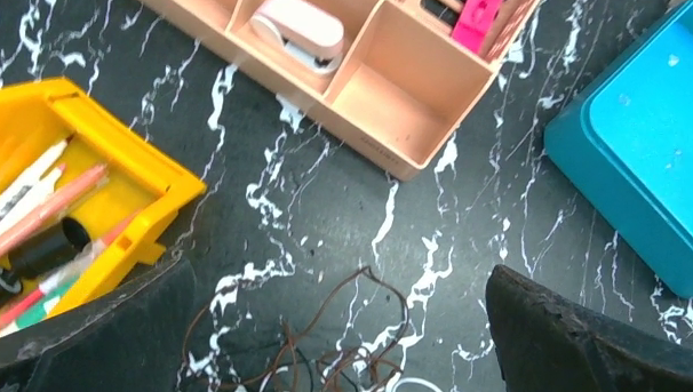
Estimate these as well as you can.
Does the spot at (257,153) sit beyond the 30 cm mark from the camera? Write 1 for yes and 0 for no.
1
